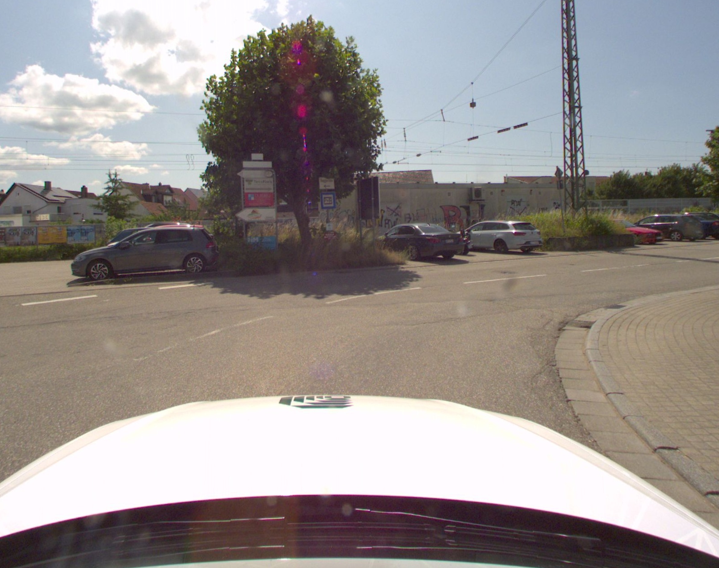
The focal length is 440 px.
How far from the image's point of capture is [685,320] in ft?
23.3

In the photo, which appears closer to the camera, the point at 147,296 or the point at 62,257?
the point at 147,296

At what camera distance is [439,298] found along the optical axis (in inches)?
376

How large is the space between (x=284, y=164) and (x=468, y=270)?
22.8 feet

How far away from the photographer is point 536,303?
29.1ft

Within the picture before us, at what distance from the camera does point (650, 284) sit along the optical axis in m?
11.3

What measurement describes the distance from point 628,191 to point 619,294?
212ft

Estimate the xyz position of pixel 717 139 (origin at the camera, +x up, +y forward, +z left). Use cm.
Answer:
(1006, 3267, -2464)

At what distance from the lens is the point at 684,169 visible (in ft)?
234

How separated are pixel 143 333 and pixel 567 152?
21950 mm

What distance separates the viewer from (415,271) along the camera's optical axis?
1402 cm

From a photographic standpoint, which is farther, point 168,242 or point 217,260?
point 217,260

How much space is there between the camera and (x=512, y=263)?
51.4 ft

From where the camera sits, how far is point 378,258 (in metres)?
15.5

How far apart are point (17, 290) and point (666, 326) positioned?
13358 millimetres

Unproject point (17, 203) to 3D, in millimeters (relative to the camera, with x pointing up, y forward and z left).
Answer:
(10629, 54566, 47432)

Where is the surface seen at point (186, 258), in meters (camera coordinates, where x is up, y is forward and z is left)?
(0.75, 12.60, 5.23)

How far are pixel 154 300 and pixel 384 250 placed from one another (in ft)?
28.0

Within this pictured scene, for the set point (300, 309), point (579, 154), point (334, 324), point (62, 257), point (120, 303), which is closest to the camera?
point (334, 324)

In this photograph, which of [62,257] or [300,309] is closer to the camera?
[300,309]

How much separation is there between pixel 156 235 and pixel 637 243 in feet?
71.0

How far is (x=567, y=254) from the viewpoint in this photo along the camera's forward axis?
19.0m

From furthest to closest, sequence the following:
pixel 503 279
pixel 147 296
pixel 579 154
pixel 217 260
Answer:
pixel 579 154, pixel 217 260, pixel 503 279, pixel 147 296
